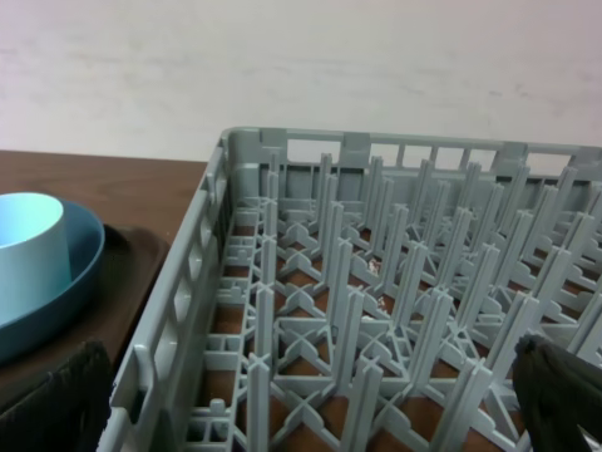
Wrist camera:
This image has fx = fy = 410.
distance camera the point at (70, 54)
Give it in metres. 0.541m
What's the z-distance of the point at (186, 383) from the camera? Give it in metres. 0.240m
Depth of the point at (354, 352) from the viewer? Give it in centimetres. 26.9cm
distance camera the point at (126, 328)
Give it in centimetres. 32.2cm
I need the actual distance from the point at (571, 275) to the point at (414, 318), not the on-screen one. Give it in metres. 0.182m
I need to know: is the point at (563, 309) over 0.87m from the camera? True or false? false
